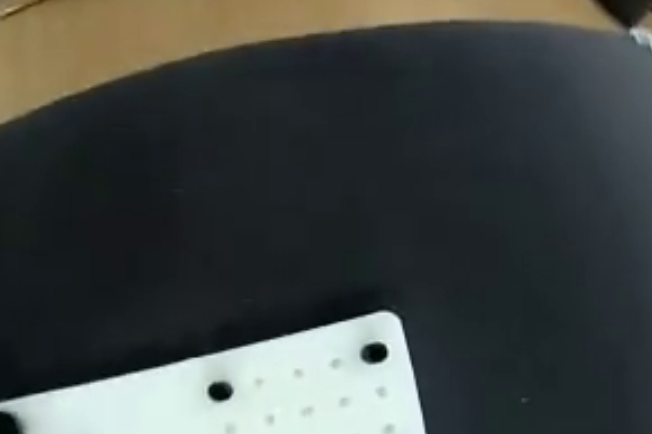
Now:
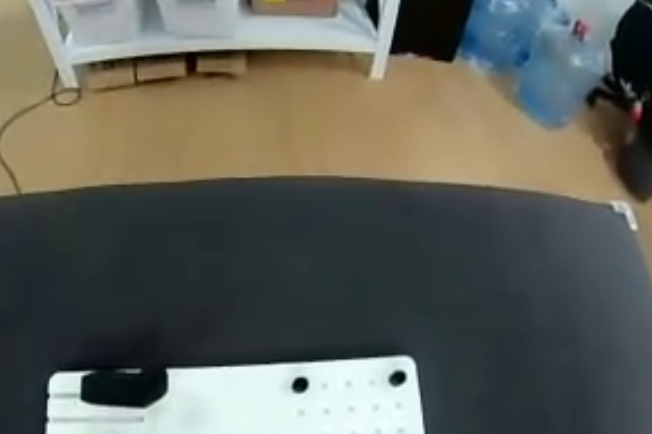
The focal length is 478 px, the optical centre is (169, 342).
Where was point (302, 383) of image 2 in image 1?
[222, 387]
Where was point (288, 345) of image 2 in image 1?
[199, 323]
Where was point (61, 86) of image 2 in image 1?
out of view
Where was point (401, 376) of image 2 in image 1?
[379, 349]
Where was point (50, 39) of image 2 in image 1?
out of view
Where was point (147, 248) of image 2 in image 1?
out of view
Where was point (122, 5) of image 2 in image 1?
out of view
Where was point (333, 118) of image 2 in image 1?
out of view
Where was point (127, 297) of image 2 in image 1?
out of view
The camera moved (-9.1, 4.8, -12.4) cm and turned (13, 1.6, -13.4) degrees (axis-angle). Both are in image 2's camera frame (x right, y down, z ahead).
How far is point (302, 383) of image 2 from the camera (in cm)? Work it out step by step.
Same point in image 1: (222, 387)
Lens distortion: small
With the camera's turn undone = (222, 387) rotated by (-13, -1.6, 13.4) degrees = (185, 510)
Disparity in y = 510 − 383 = 127 px
Pixels from centre = 510 − 342 = 168 px
Depth = (focal length × move down − pixels from centre × move ahead) / disparity = (478 × 4.8 − 168 × (-12.4)) / 127 = (2294.4 − (-2083.2)) / 127 = 4377.6 / 127 = 34.5 cm
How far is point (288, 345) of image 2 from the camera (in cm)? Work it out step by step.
Same point in image 1: (199, 323)
Lens distortion: small
With the camera's turn undone = (199, 323) rotated by (-13, -1.6, 13.4) degrees = (177, 438)
Disparity in x = 177 − 288 = -111 px
Pixels from centre = 177 − 169 = 8 px
Depth = (focal length × move right − pixels from centre × move ahead) / disparity = (478 × (-9.1) − 8 × (-12.4)) / (-111) = (-4349.8 − (-99.2)) / (-111) = -4250.6 / (-111) = 38.3 cm
